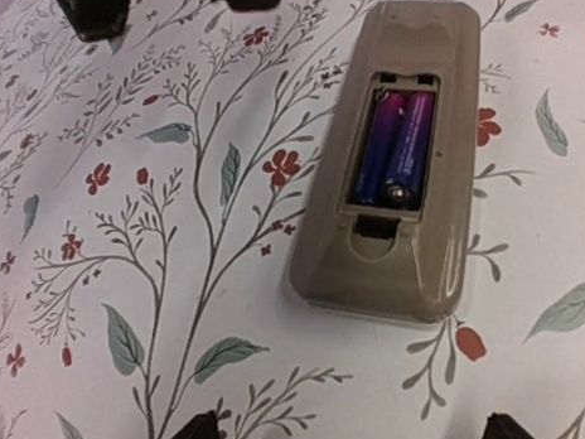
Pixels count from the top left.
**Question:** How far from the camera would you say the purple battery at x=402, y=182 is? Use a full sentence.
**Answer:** Relative to the camera, the purple battery at x=402, y=182 sits at a depth of 11.5 centimetres.

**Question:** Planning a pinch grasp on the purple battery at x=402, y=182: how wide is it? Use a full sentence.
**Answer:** The physical width of the purple battery at x=402, y=182 comes out to 1.0 centimetres.

